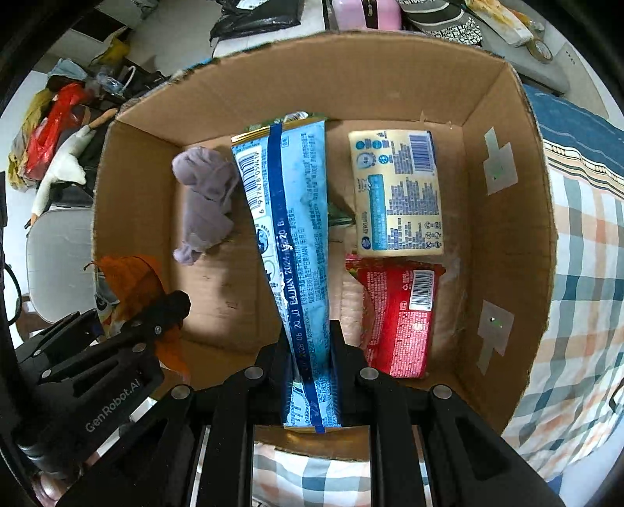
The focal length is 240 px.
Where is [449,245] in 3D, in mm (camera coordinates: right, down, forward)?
(120, -16, 182)

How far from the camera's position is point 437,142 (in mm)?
175

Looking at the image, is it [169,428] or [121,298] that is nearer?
[169,428]

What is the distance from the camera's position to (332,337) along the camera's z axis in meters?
0.10

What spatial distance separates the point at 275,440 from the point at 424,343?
5.02 inches

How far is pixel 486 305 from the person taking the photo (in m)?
0.15

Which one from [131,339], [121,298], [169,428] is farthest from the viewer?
[121,298]

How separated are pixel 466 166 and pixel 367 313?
160 millimetres

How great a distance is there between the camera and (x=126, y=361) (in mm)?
68

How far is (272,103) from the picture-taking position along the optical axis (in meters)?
0.17

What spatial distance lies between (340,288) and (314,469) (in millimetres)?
229

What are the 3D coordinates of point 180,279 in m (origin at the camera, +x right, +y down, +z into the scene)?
(-0.149, 0.017, 0.249)

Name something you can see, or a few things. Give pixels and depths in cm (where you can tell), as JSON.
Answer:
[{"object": "red pack", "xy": [396, 316], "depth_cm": 16.5}, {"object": "long blue packet", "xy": [290, 234], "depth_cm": 8.5}, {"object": "yellow pack", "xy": [396, 191], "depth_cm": 14.6}, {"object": "checked cloth", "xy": [585, 293]}]

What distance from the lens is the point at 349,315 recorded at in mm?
208

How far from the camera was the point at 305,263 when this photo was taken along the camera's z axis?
8.6cm

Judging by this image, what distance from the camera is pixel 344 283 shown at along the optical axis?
0.21 meters

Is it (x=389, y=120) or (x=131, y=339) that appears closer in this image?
(x=131, y=339)

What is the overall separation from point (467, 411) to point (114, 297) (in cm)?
17.6
